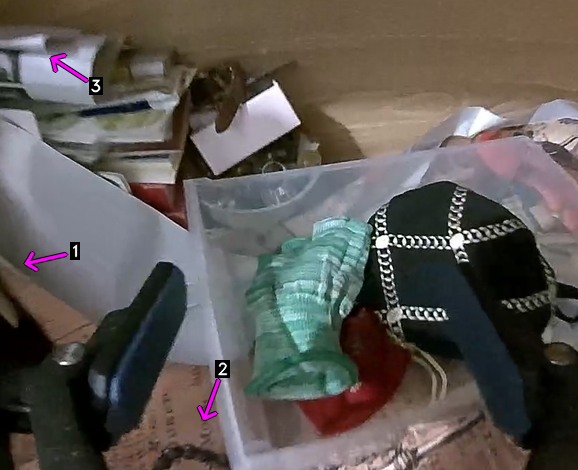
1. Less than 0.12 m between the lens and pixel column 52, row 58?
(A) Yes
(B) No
(B) No
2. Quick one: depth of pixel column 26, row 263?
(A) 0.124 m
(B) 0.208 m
(B) 0.208 m
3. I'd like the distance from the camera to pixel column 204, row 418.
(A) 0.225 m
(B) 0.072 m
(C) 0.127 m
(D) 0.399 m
(A) 0.225 m
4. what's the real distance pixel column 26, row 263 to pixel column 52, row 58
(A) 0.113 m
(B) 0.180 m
(A) 0.113 m
